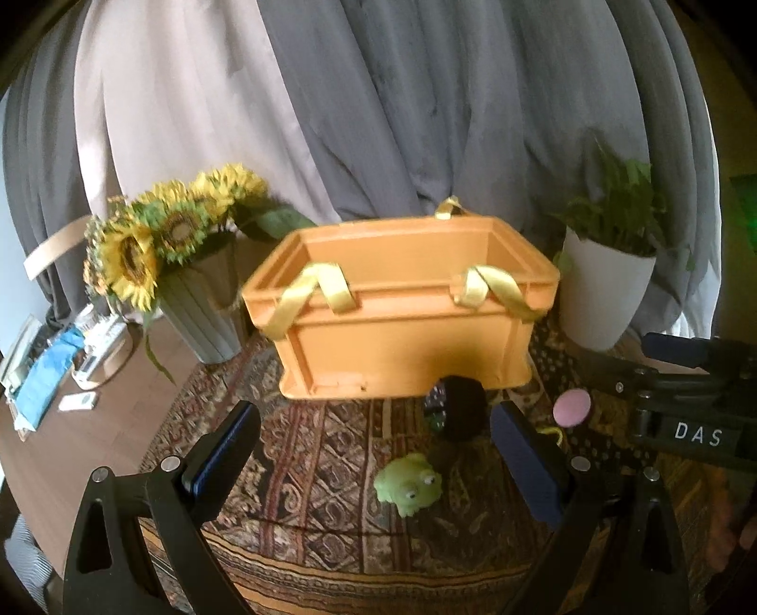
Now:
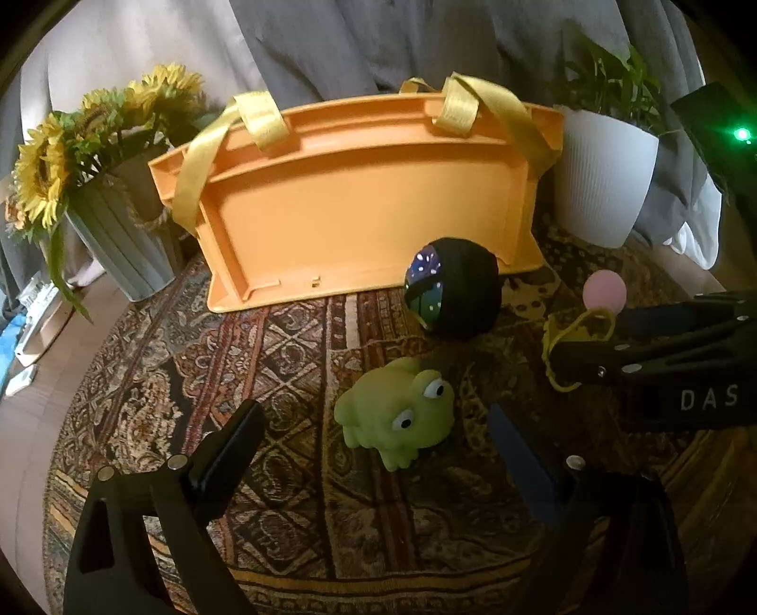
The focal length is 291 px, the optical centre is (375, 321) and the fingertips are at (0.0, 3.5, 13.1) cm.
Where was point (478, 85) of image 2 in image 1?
[488, 276]
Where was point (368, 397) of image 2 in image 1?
[393, 475]
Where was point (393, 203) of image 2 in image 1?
[423, 344]
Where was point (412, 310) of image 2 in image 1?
[427, 422]
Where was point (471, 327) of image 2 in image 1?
[463, 437]
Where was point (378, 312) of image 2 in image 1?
[405, 413]
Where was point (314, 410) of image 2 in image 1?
[360, 477]
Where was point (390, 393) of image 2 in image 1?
[405, 476]
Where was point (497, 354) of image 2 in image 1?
[480, 451]
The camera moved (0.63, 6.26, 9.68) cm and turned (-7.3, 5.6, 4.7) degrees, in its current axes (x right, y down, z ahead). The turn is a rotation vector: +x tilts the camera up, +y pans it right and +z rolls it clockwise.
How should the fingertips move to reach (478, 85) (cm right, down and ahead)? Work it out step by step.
Match in image 1: (488, 276)
Lens distortion: too large to triangulate
Depth ≈ 11.4 cm
Right of the camera ≈ 5.7 cm
Down from the camera ≈ -13.1 cm
Offset = (right, down, depth) - fingertips = (5.7, -13.1, 11.4) - (0.0, 3.5, 13.1) = (5.7, -16.6, -1.7) cm
Between the fingers? no
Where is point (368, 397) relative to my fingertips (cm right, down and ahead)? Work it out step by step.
Match in image 1: (393, 475)
Lens distortion: too large to triangulate
Depth ≈ 12.5 cm
Right of the camera = (x - centre x) · depth / focal length = (368 - 375) · 12.5 / 291 = -0.3 cm
Down from the camera = (y - centre y) · depth / focal length = (397 - 321) · 12.5 / 291 = 3.3 cm
Offset = (right, down, depth) - fingertips = (-0.3, 3.3, 12.5) - (0.0, 3.5, 13.1) = (-0.3, -0.2, -0.6) cm
Between the fingers? yes
